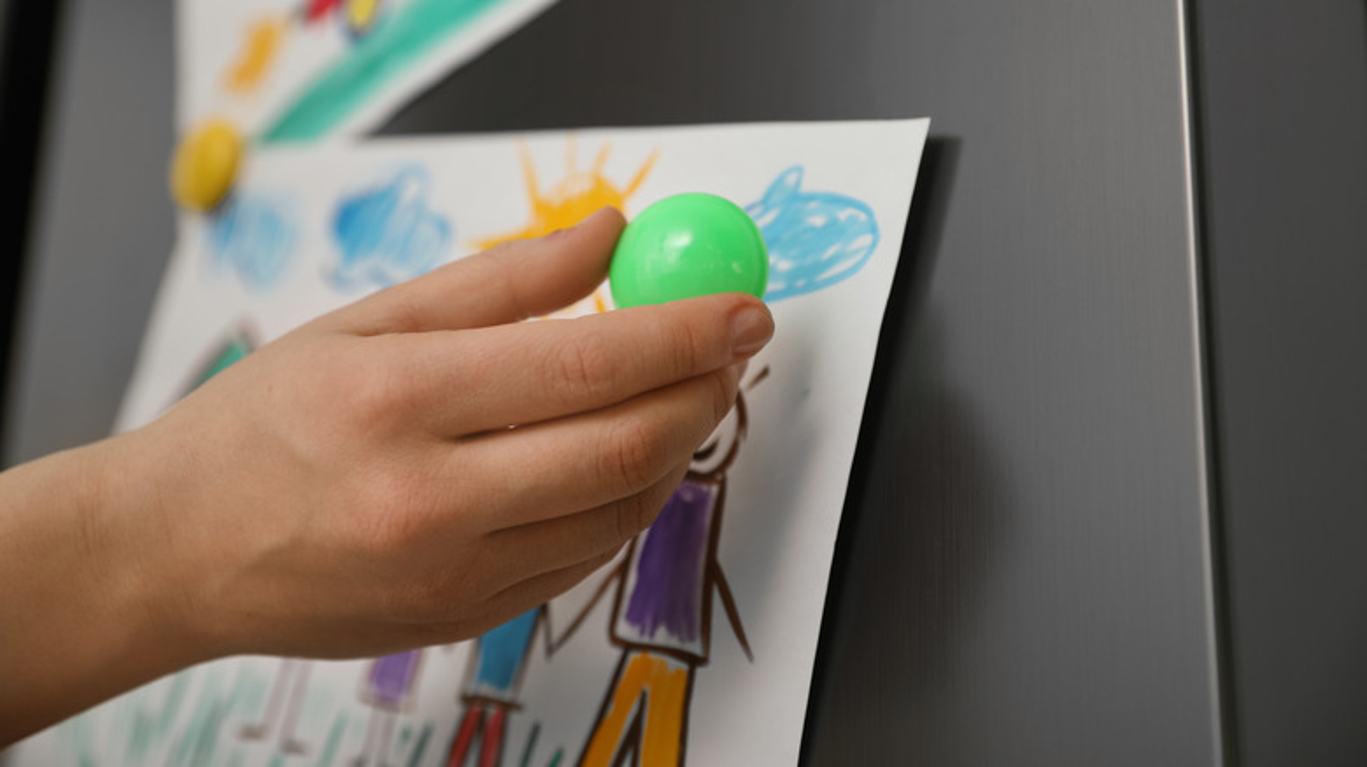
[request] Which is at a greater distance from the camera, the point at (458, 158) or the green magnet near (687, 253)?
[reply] The point at (458, 158)
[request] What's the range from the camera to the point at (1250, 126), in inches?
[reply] 14.1 in
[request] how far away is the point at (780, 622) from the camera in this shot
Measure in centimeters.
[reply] 37.0 cm
